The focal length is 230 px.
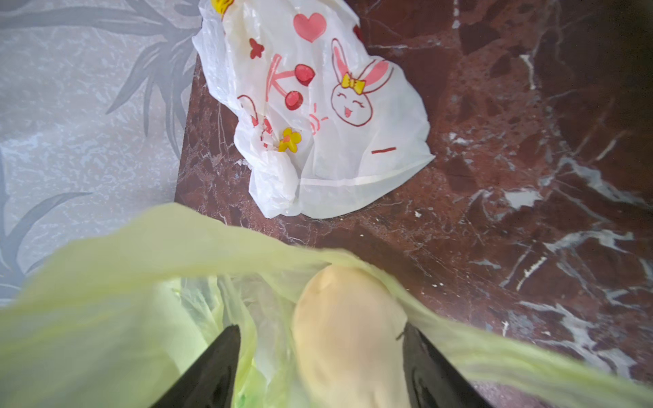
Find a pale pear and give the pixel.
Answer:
(346,335)

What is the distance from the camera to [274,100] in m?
0.250

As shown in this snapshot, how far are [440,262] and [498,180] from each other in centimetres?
8.2

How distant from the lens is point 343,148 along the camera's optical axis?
247 millimetres

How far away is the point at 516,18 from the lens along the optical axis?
0.581 feet

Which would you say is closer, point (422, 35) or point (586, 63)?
point (586, 63)

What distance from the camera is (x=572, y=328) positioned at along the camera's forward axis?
169 millimetres

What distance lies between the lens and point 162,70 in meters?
0.470

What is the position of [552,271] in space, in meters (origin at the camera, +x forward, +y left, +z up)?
(0.174, -0.177, -0.047)

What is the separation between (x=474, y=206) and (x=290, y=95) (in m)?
0.207

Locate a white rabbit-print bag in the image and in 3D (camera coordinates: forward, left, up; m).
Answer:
[318,106], at (0.245, 0.000, 0.099)

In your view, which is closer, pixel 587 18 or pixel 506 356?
pixel 587 18

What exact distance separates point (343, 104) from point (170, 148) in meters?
0.497

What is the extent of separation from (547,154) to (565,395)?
0.558 ft

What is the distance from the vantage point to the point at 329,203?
0.262m

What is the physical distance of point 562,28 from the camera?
0.164 meters

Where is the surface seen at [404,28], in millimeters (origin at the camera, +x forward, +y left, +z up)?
(224, -84, 161)

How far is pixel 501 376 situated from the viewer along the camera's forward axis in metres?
0.195

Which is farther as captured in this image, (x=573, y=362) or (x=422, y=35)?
(x=422, y=35)
